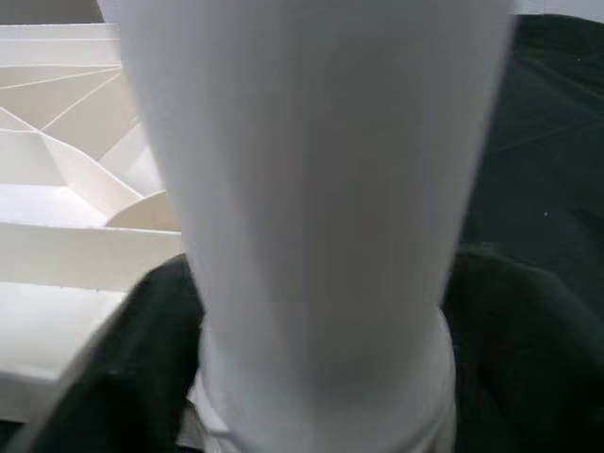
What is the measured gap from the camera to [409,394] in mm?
59

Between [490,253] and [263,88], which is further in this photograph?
[490,253]

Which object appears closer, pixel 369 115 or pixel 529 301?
pixel 369 115

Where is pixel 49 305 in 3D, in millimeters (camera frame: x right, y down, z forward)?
(-96, 31, 144)

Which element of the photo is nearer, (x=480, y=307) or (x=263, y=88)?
(x=263, y=88)

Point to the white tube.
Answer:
(321,207)

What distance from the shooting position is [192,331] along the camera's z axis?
65 mm

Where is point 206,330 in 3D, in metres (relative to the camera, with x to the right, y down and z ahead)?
(-0.017, 0.019, 0.067)

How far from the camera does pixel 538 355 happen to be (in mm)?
62

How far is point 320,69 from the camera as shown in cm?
4.0

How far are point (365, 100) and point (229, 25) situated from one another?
1.6 centimetres

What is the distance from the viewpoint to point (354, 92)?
4.1cm

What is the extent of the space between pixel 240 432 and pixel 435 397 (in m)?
0.033

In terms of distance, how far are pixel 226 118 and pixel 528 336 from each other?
2.32 inches

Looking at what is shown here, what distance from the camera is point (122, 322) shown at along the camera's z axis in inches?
2.42

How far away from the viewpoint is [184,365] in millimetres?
63

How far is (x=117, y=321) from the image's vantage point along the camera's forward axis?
62 millimetres

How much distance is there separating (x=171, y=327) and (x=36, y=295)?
0.118m
